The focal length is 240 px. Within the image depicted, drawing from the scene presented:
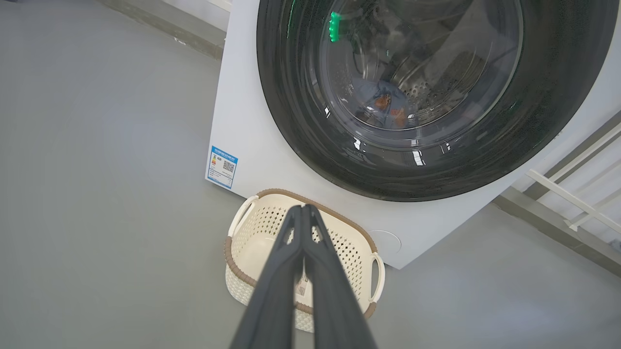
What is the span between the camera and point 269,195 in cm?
50.1

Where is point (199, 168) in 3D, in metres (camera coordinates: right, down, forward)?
(-0.293, 0.003, 0.640)

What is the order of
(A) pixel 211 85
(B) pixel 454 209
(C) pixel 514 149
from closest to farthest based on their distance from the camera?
(C) pixel 514 149 < (B) pixel 454 209 < (A) pixel 211 85

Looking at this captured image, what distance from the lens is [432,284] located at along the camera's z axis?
658 mm

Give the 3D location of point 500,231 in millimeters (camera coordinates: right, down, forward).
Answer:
(864, 290, 1033)

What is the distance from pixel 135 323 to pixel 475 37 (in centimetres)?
69.0

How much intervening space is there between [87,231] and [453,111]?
2.309ft

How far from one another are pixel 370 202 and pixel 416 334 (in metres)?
0.330

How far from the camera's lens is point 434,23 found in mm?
355

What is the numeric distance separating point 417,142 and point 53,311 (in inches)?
25.88

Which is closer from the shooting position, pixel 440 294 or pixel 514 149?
pixel 514 149

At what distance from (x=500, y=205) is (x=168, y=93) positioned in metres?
1.598

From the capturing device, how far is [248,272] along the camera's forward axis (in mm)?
495

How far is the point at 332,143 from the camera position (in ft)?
1.408

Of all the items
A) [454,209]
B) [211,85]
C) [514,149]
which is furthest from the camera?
[211,85]

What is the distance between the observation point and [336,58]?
1.294 ft

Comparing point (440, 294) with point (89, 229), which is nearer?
point (89, 229)

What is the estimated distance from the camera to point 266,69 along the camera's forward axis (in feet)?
1.231

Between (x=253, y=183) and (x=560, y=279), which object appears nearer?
(x=253, y=183)

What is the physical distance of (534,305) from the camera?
0.772 meters

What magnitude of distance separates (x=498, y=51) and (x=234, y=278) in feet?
1.708

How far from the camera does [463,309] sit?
2.088 ft

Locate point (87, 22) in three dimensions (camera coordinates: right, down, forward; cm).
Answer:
(-89.6, -59.3, 91.7)
